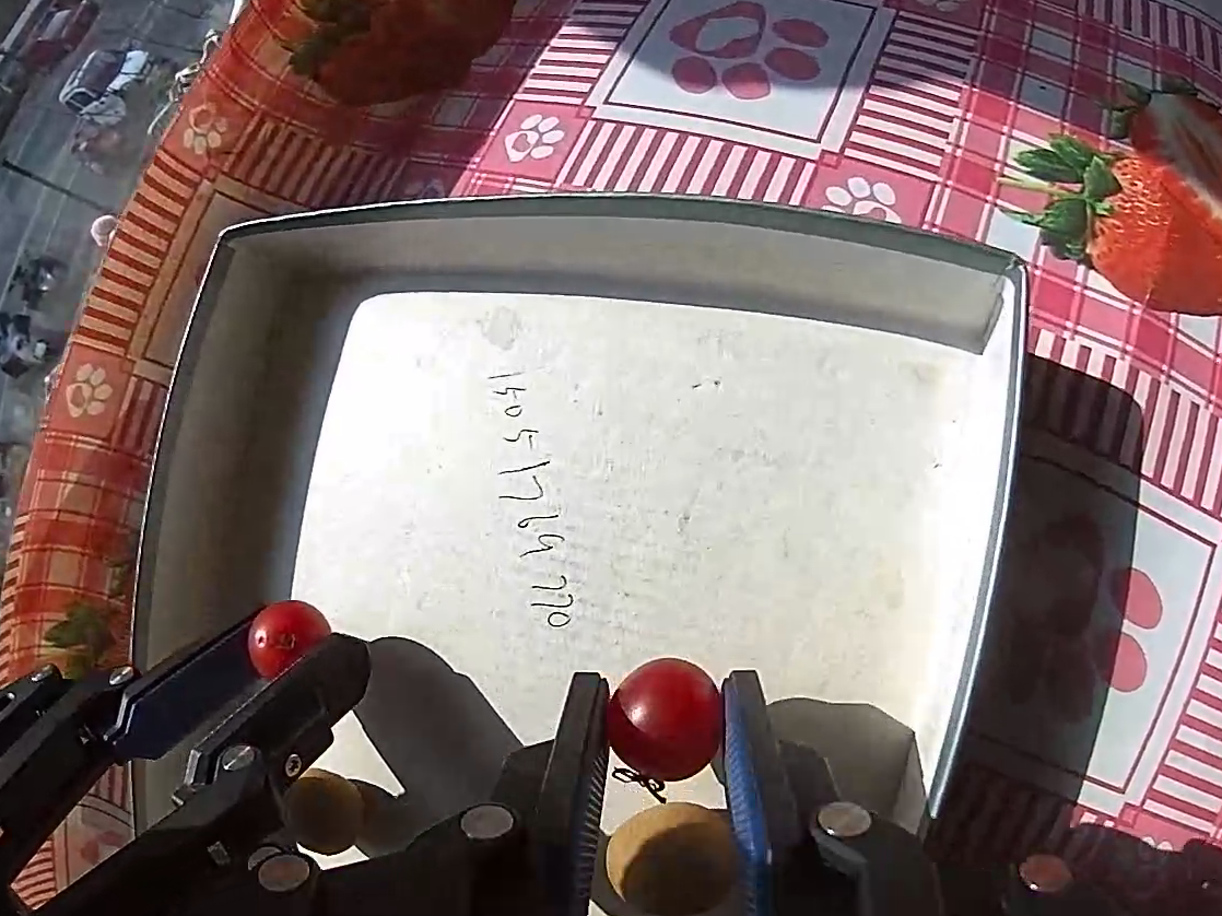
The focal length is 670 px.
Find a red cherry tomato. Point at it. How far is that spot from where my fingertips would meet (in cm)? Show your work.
Where the fingertips would meet: pixel (665, 710), depth ≈ 12.9 cm
Red cherry tomato: pixel (667, 717), depth ≈ 11.4 cm
Ahead = object depth - fingertip depth = 11.4 - 12.9 = -1.5 cm
Right of the fingertips ≈ 0.0 cm
Down from the fingertips ≈ -0.3 cm
Total distance = √(ahead² + right² + down²) = √((-1.5)² + 0.0² + (-0.3)²) = 1.5 cm
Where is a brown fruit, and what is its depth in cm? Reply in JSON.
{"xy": [673, 856], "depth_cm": 12.2}
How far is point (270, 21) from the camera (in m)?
0.153
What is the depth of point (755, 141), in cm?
15.7
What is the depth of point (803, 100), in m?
0.154
